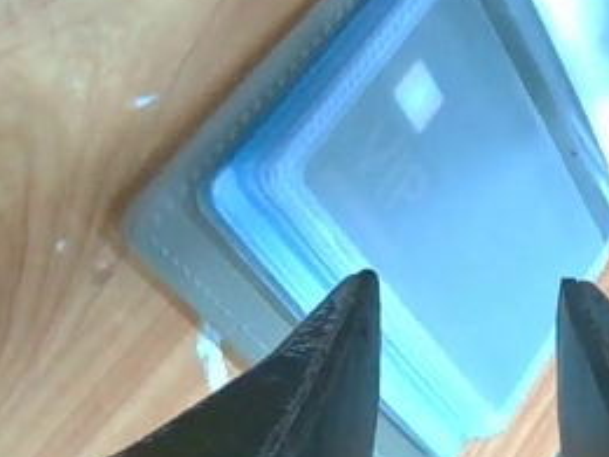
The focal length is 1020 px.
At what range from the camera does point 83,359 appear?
0.17m

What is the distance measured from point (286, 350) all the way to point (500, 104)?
9.4 cm

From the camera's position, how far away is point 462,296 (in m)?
0.20

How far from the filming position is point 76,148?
0.16 metres

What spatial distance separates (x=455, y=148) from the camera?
186 mm

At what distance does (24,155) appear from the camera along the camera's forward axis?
15.2cm

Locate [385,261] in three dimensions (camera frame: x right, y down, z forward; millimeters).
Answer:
(15, 6, 183)

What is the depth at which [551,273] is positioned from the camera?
21.4 cm

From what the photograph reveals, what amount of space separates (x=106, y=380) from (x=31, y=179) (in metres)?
0.04

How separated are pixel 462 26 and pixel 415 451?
8.8 cm

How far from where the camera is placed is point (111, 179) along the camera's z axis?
161mm

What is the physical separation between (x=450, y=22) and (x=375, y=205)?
0.04 meters

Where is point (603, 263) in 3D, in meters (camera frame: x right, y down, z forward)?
(0.069, 0.008, 0.227)

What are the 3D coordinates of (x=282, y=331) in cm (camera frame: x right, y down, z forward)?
(-0.3, 1.8, 18.8)

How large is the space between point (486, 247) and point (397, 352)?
0.03 metres

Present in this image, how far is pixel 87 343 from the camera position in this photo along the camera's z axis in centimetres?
16.8

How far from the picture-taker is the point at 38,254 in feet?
0.52
